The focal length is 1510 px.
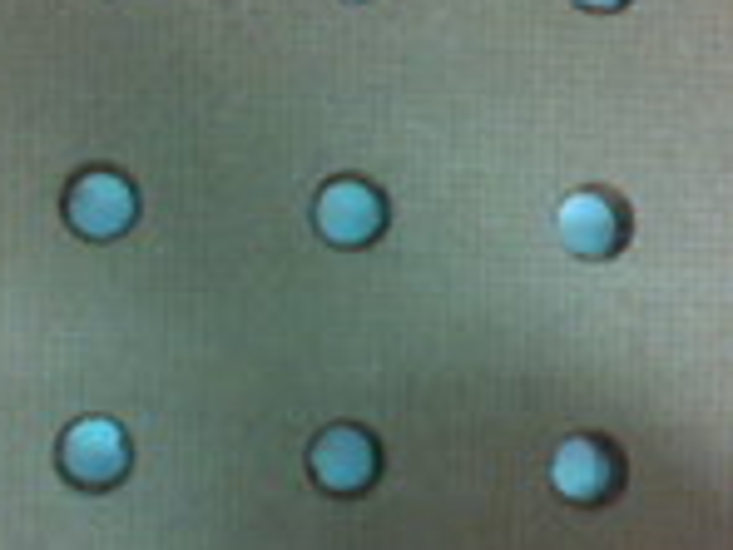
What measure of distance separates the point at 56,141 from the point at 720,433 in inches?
2.92

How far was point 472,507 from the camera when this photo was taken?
155mm

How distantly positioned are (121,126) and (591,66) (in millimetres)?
49

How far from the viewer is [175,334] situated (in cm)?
15.3

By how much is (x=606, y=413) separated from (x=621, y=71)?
0.035 m

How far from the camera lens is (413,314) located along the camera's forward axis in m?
0.155

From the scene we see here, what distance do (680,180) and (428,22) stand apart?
31 mm

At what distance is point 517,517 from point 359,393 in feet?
0.068

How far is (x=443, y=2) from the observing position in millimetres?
158

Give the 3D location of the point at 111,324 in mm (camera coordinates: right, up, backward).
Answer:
(-26, -5, -153)

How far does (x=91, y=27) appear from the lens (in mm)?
154

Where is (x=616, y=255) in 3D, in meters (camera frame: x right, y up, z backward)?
(0.026, 0.002, -0.159)

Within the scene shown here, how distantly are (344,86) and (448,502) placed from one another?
44mm

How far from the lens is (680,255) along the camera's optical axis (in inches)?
6.24

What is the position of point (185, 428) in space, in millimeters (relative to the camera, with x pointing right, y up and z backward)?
(-18, -16, -153)

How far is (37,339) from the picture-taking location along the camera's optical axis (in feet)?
0.498

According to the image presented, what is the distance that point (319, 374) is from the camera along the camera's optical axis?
6.07 inches

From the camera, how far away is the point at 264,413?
0.153 meters
